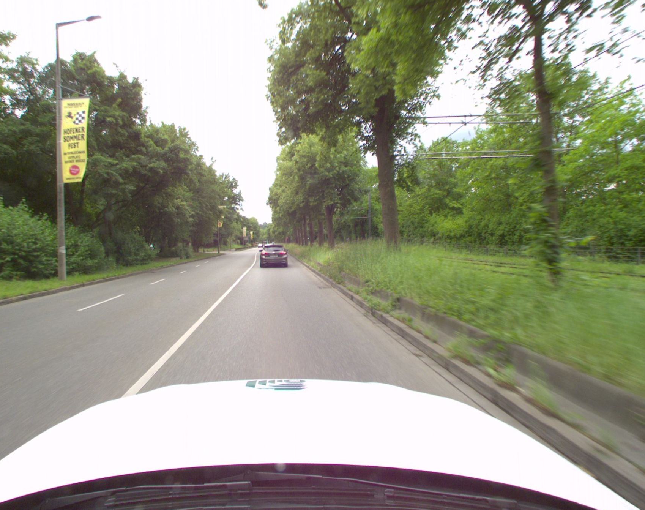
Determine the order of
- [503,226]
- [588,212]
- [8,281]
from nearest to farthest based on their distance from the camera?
[8,281]
[588,212]
[503,226]

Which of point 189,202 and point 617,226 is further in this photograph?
point 189,202

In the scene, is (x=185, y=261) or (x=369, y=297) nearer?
(x=369, y=297)

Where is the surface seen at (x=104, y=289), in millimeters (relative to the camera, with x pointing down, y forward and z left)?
(1300, 13094, 8361)

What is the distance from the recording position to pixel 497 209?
3574 centimetres

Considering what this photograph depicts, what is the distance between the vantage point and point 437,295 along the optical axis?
6887 millimetres

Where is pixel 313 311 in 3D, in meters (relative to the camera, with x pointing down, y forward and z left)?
(1.23, 8.29, 0.26)

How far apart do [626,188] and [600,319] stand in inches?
1031

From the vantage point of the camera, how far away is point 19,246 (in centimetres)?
1373

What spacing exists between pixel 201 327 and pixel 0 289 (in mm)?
10682

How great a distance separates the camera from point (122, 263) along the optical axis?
23720 mm

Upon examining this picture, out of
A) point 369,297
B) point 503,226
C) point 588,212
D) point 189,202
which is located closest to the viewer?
point 369,297

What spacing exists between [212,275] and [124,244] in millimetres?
10970

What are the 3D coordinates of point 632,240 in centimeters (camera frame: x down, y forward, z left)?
(-81, 2158, -1571)

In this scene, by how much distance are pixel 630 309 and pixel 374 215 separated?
69.9 metres

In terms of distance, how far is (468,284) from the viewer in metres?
6.56

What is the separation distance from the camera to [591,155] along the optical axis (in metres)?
25.3

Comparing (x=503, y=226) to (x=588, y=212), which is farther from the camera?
(x=503, y=226)

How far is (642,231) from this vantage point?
20.7 m

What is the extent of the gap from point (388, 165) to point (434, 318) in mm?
9936

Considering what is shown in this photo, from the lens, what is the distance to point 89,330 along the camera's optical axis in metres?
6.09

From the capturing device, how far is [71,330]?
6.13 m

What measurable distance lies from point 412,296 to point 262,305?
3499mm
